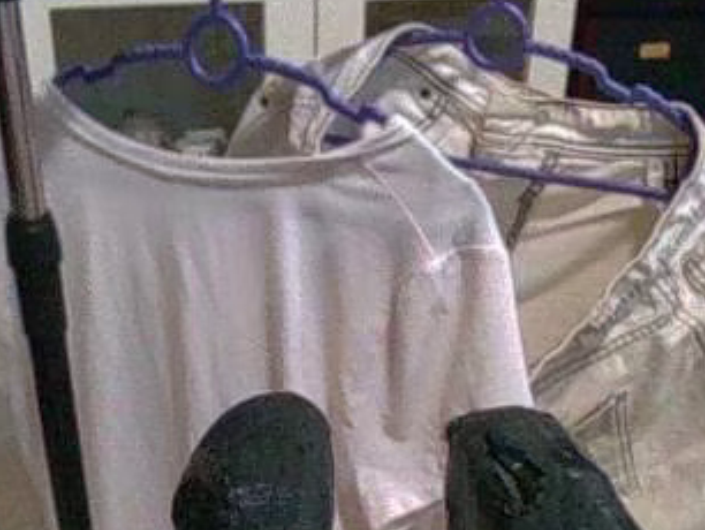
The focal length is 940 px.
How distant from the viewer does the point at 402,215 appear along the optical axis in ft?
1.774

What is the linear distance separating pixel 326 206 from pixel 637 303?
0.217m

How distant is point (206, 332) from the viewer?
593 mm

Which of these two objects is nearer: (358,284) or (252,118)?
(358,284)

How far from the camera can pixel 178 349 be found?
0.600 metres

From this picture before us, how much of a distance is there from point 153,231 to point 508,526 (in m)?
0.535

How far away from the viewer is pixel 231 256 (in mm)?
574

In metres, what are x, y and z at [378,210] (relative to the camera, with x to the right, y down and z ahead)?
(0.015, -0.030, 0.544)

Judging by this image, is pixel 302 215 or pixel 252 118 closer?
pixel 302 215

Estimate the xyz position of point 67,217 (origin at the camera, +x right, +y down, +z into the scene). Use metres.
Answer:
(-0.185, -0.030, 0.600)

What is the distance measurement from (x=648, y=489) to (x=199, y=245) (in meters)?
0.398

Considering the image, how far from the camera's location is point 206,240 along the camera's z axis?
1.893 feet

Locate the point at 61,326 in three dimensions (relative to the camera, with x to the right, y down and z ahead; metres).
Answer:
(-0.176, 0.038, 0.552)

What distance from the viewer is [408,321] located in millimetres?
548

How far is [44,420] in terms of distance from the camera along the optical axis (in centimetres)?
57.0

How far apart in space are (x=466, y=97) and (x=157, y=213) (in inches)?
9.25

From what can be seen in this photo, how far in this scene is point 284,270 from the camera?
22.36 inches

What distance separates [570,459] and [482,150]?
59.8cm

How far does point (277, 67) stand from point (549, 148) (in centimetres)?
21.4

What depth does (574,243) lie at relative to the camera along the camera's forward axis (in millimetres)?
680
